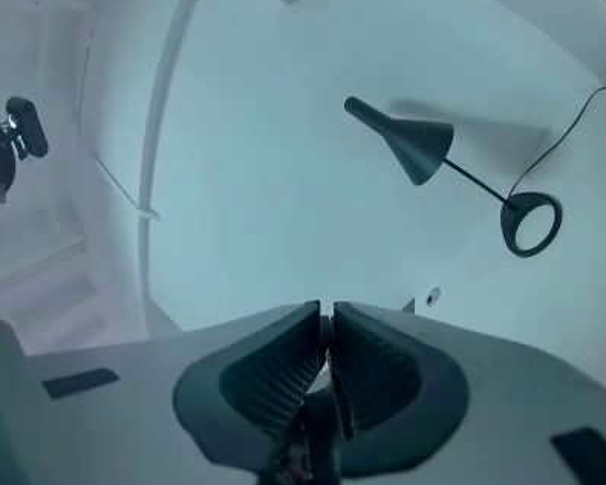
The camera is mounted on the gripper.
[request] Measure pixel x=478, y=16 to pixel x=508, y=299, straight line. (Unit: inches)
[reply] about 23.9 inches
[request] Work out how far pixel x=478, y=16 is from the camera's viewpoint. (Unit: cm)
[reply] about 26.5 centimetres
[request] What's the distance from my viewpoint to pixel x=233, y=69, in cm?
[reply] about 63.6 centimetres
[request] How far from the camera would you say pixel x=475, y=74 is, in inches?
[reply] about 14.7 inches
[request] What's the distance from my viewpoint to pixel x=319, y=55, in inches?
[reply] about 20.1 inches
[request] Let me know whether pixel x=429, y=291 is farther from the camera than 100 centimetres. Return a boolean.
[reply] false
